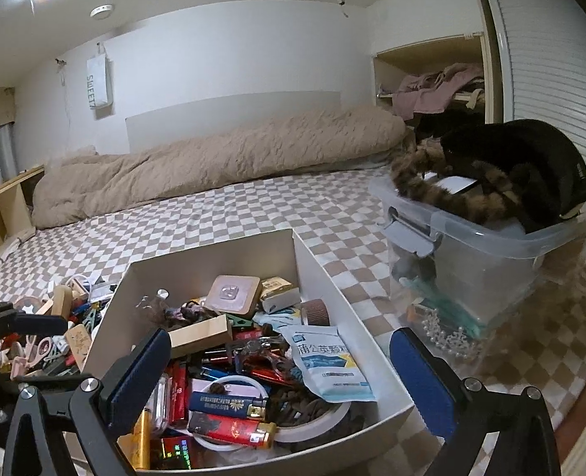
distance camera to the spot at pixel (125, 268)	21.1 in
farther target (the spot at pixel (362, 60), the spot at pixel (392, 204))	The spot at pixel (362, 60)
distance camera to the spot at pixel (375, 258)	19.4 in
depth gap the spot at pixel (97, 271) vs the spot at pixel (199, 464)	14.9 in
